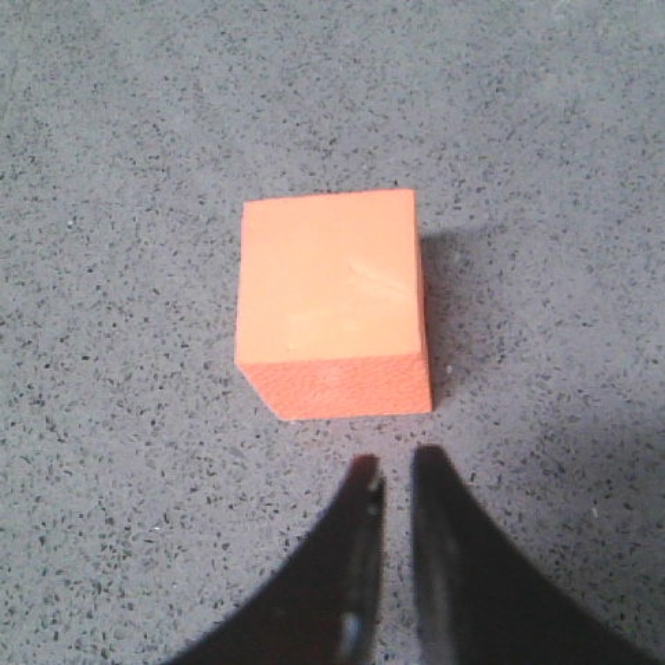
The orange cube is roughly 6 centimeters across.
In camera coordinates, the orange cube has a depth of 22 centimeters.
